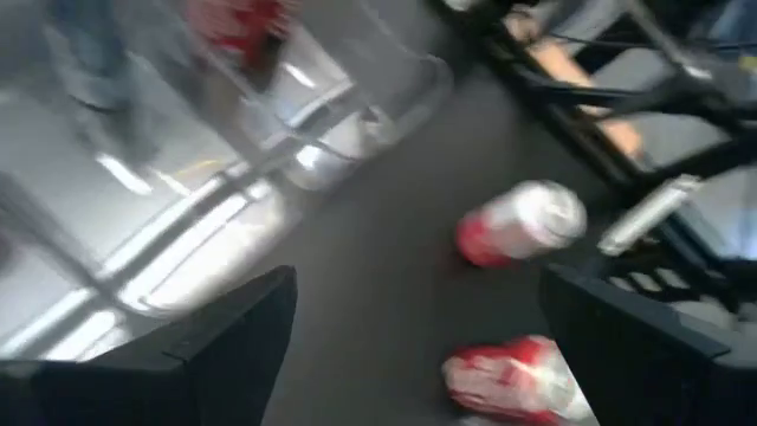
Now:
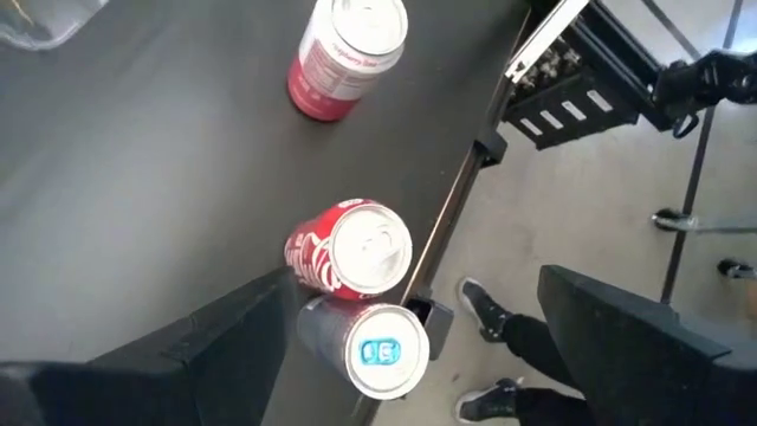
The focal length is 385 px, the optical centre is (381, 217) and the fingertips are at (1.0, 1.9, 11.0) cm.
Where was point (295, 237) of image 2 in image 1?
[469, 358]
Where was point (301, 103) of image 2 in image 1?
[468, 252]
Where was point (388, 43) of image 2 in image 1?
[572, 232]
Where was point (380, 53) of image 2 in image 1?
[566, 237]
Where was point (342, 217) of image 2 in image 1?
[543, 352]
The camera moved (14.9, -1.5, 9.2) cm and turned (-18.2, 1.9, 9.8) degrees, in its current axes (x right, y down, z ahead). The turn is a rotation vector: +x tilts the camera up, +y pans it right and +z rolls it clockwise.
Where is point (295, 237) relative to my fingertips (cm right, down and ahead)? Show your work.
In image 1: (469, 358)
Lens distortion: small
With the camera's turn undone = (469, 358) rotated by (18.2, -1.9, -9.8) degrees = (462, 215)
Parallax in x = 462 - 295 = 167 px
Pixels from centre = 462 - 381 = 81 px
Depth = (focal length * move right - pixels from centre * move ahead) / parallax = (385 * 14.9 - 81 * 9.2) / 167 = (5736.5 - 745.2) / 167 = 4991.3 / 167 = 29.9 cm
Right of the camera = (x - centre x) * depth / focal length = (295 - 381) * 29.9 / 385 = -6.7 cm
Down from the camera = (y - centre y) * depth / focal length = (237 - 217) * 29.9 / 385 = 1.6 cm
From the fingertips = (right, down, depth) - fingertips = (-6.7, 1.6, 29.9) - (1.0, 1.9, 11.0) = (-7.7, -0.3, 18.9) cm
Between the fingers? no
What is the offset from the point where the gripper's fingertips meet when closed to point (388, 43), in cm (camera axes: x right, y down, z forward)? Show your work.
In image 1: (572, 232)
Lens distortion: small
With the camera's turn undone = (572, 232) rotated by (18.2, -1.9, -9.8) degrees = (555, 74)
Parallax in x = 555 - 388 = 167 px
Pixels from centre = 555 - 381 = 174 px
Depth = (focal length * move right - pixels from centre * move ahead) / parallax = (385 * 14.9 - 174 * 9.2) / 167 = (5736.5 - 1600.8) / 167 = 4135.7 / 167 = 24.8 cm
Right of the camera = (x - centre x) * depth / focal length = (388 - 381) * 24.8 / 385 = 0.5 cm
Down from the camera = (y - centre y) * depth / focal length = (43 - 217) * 24.8 / 385 = -11.2 cm
From the fingertips = (right, down, depth) - fingertips = (0.5, -11.2, 24.8) - (1.0, 1.9, 11.0) = (-0.5, -13.1, 13.8) cm
Between the fingers? no
